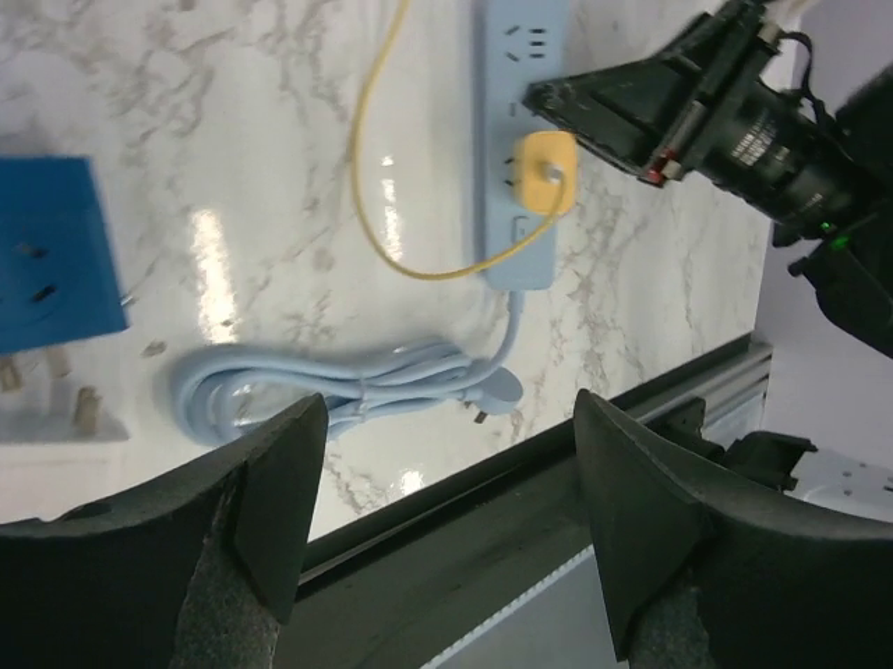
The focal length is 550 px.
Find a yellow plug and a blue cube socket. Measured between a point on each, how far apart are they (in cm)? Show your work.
Yellow plug: pixel (547, 152), depth: about 28.6 cm
Blue cube socket: pixel (60, 293), depth: about 17.3 cm
Difference across the image: about 19.3 cm
Depth difference = 28.6 - 17.3 = 11.3 cm
Straight-line distance = sqrt(difference across the image^2 + depth difference^2) = sqrt(19.3^2 + 11.3^2) = 22.4 cm
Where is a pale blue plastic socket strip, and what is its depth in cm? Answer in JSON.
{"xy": [519, 31], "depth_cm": 30.5}
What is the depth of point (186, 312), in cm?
25.5
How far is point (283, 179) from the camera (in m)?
0.27
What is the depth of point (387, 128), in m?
0.30
